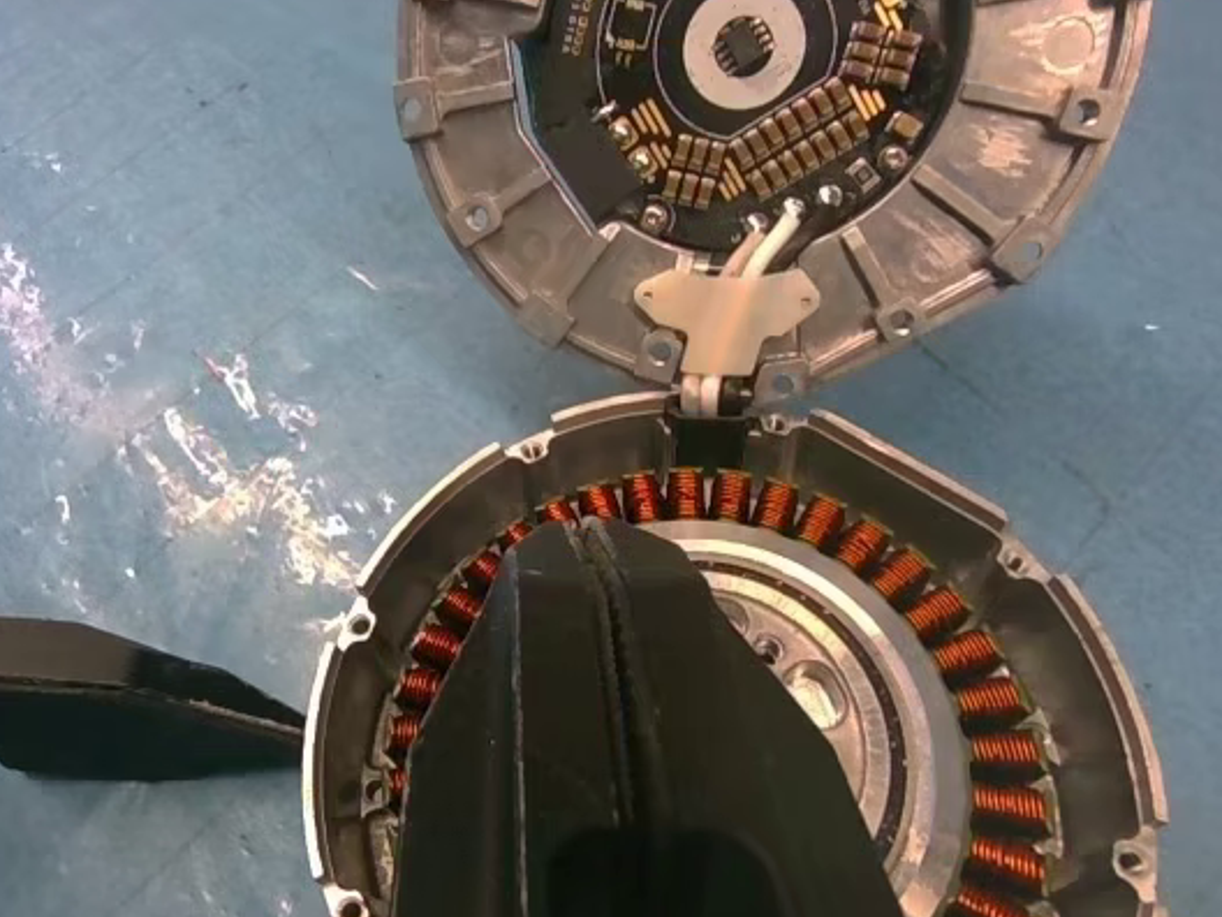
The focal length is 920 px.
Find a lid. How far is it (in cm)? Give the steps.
Location: (741, 135)
Opposite edges: (415, 151), (1107, 151)
Apparent size = 1107 - 415 = 692 px
Real size: about 9.1 cm
Distance = focal length * real size / apparent size = 920 * 9.1 / 692 = 12.1 cm
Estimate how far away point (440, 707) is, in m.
0.074
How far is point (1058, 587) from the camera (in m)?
0.113
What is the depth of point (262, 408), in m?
0.184
